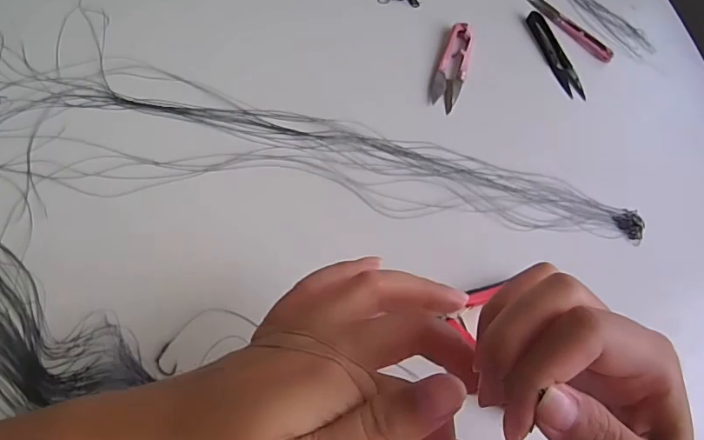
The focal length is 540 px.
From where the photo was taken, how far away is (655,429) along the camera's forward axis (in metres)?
0.147

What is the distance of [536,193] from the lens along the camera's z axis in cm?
34.7

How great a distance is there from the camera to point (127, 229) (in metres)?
0.252

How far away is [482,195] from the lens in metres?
0.329

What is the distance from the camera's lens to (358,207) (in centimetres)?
29.7

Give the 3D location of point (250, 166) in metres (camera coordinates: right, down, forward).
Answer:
(-0.055, -0.030, 0.291)

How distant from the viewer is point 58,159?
26.0 centimetres

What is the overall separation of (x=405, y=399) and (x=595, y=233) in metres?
0.261

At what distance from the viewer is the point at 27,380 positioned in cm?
20.0

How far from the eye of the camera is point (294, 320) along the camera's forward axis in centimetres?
18.9

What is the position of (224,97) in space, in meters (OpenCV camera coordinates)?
(-0.075, -0.075, 0.310)

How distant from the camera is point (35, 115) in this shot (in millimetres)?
267

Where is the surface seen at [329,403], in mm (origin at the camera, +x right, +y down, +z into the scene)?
(-6, 52, 146)
